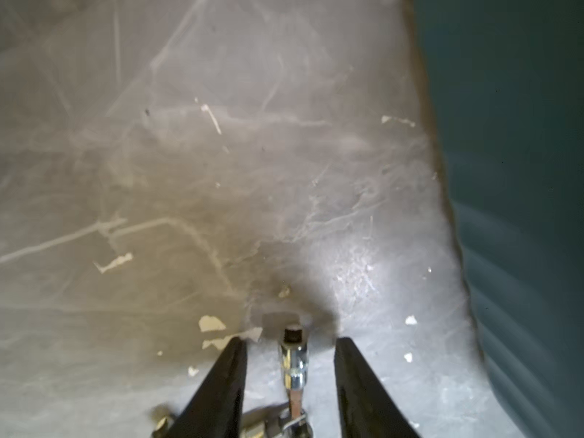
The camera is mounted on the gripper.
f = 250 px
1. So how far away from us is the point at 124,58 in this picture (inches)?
2.7
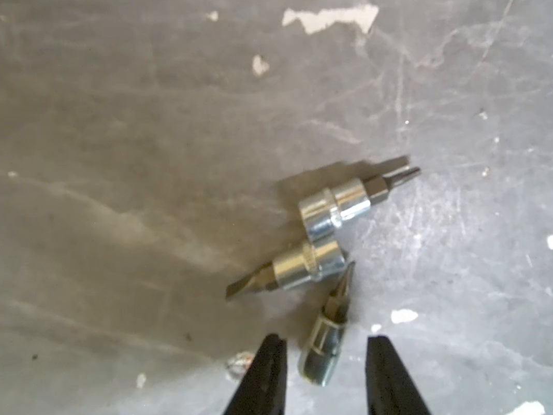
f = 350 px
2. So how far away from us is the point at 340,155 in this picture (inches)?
3.6
